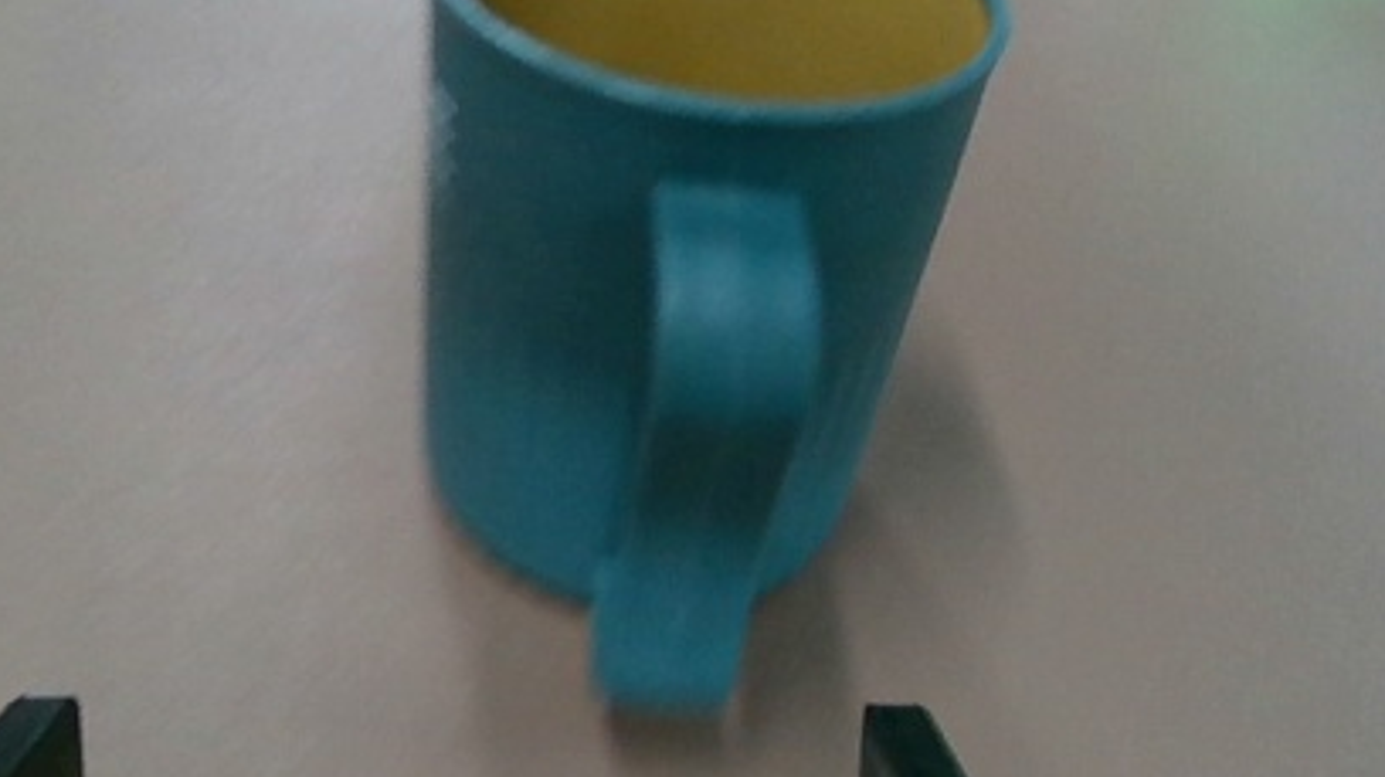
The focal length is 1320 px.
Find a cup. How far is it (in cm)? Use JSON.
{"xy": [711, 69], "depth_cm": 22.6}
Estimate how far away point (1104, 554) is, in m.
0.228
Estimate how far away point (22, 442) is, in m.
0.226
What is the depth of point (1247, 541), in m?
0.234
